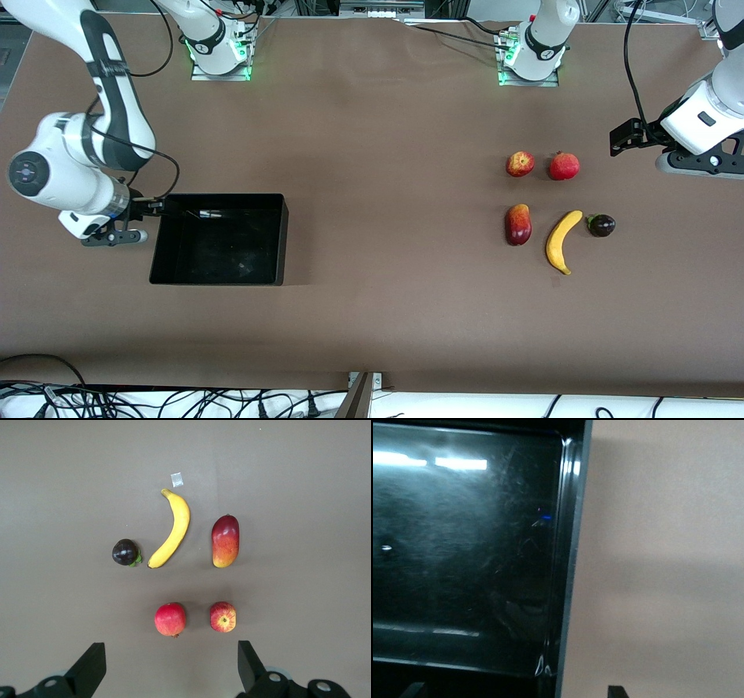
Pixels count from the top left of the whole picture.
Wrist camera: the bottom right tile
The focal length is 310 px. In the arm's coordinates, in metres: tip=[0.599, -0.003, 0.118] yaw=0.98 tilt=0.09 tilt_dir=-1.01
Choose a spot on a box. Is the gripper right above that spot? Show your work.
Box: at (429, 549)
Spot straight below the gripper: (533, 618)
Error right in the image ≈ -0.092 m
Error up in the image ≈ 0.066 m
Image right, in the arm's axes = (cos(yaw), sin(yaw)) = (cos(0.98), sin(0.98)) = (0.557, 0.830)
Image up, in the arm's axes = (-sin(yaw), cos(yaw)) = (-0.830, 0.557)
Move = error right × image right + error up × image up = -0.092 × (0.557, 0.830) + 0.066 × (-0.830, 0.557) = (-0.106, -0.040) m
Goal = tip + move = (0.599, -0.003) + (-0.106, -0.040) = (0.493, -0.043) m
Distance to move = √((-0.106)² + (-0.040)²) = 0.113 m
Lined up (within 0.02 m)? 0.113 ≥ 0.02, so no
